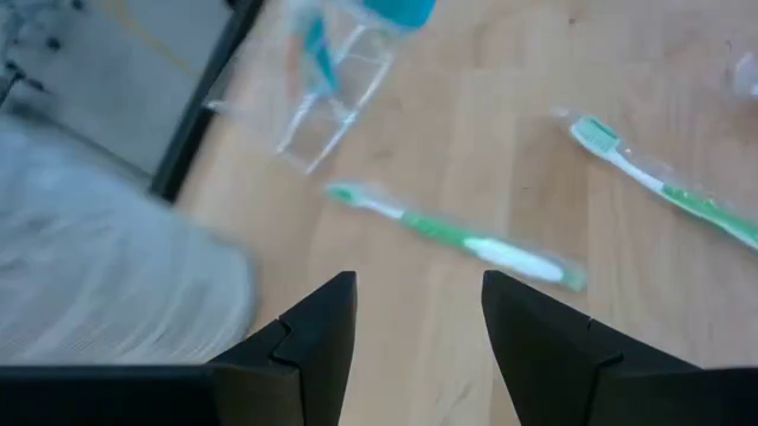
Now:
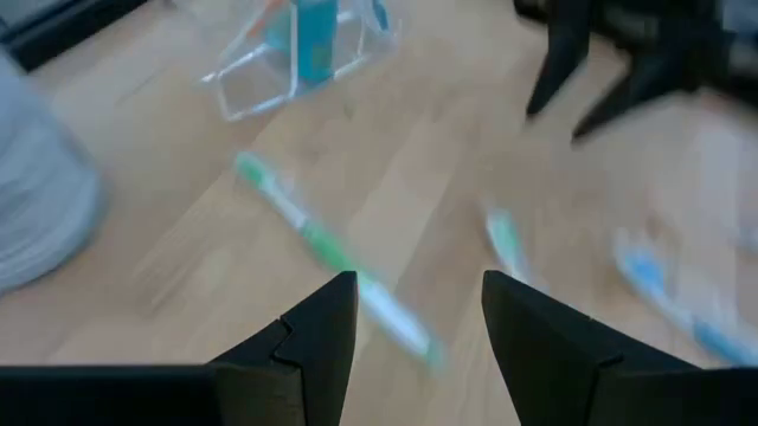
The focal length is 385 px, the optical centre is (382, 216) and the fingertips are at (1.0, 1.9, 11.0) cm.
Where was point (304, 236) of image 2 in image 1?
[407, 224]
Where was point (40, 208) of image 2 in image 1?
[215, 296]
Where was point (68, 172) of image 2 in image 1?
[219, 258]
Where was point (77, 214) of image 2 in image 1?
[240, 285]
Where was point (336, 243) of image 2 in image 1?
[436, 218]
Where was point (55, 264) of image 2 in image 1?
[241, 335]
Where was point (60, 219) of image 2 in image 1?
[233, 297]
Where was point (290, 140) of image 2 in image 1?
[360, 155]
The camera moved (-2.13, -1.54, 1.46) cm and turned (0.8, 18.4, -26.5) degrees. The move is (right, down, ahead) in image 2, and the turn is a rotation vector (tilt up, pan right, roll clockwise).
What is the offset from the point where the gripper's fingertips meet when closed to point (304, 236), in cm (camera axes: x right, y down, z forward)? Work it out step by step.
Match in image 1: (407, 224)
Lens distortion: small
With the camera's turn undone = (407, 224) rotated by (-0.8, -18.4, 26.5) degrees = (278, 211)
Parallax in x = 278 - 304 = -26 px
Pixels from centre = 278 - 382 = -104 px
Depth = (focal length * move right - pixels from centre * move ahead) / parallax = (385 * (-2.13) - (-104) * 1.46) / (-26) = (-820.05 - (-151.84)) / (-26) = -668.21 / (-26) = 25.7 cm
Right of the camera = (x - centre x) * depth / focal length = (304 - 382) * 25.7 / 385 = -5.2 cm
Down from the camera = (y - centre y) * depth / focal length = (236 - 216) * 25.7 / 385 = 1.3 cm
From the fingertips = (right, down, depth) - fingertips = (-5.2, 1.3, 25.7) - (1.0, 1.9, 11.0) = (-6.2, -0.6, 14.7) cm
Between the fingers? no
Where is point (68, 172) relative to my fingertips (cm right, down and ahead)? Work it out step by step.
Match in image 1: (219, 258)
Lens distortion: small
With the camera's turn undone = (219, 258) rotated by (-0.8, -18.4, 26.5) degrees = (44, 146)
Parallax in y = 146 - 172 = -26 px
Pixels from centre = 146 - 216 = -70 px
Depth = (focal length * move down - pixels from centre * move ahead) / parallax = (385 * (-1.54) - (-70) * 1.46) / (-26) = (-592.9 - (-102.2)) / (-26) = -490.7 / (-26) = 18.9 cm
Right of the camera ~ -15.6 cm
Down from the camera ~ -2.2 cm
From the fingertips = (right, down, depth) - fingertips = (-15.6, -2.2, 18.9) - (1.0, 1.9, 11.0) = (-16.6, -4.1, 7.9) cm
Between the fingers? no
